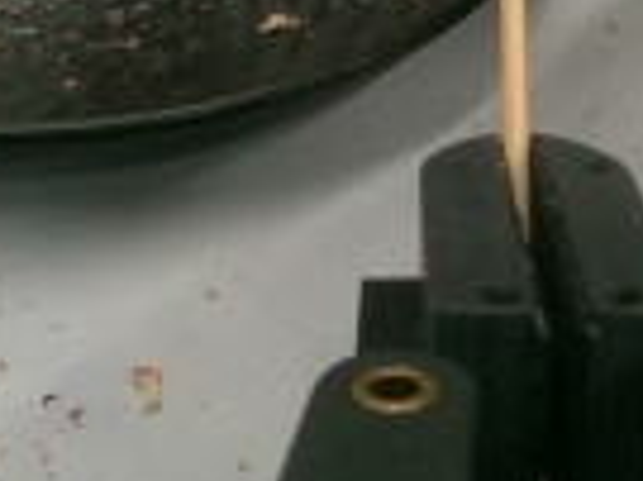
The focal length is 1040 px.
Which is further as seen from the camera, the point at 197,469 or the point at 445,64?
the point at 445,64

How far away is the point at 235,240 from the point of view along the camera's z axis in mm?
175

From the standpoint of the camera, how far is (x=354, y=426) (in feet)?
0.22

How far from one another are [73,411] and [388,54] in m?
0.07

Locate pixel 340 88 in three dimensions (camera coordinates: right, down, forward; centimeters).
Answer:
(0.4, -2.9, 19.6)

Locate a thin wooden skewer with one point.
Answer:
(507, 50)

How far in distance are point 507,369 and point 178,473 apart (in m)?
0.08

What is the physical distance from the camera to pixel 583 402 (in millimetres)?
75

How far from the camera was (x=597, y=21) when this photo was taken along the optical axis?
212mm

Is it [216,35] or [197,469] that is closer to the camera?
[197,469]

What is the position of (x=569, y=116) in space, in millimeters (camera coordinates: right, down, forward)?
(48, -24, 195)

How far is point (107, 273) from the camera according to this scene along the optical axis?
170mm

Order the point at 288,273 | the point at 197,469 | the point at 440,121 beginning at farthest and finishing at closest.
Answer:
1. the point at 440,121
2. the point at 288,273
3. the point at 197,469

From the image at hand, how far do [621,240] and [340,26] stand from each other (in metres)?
0.10

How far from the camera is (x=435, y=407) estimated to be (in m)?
0.07

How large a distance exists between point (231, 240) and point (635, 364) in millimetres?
108

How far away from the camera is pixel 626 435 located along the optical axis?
7.5 cm

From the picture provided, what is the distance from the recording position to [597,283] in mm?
77
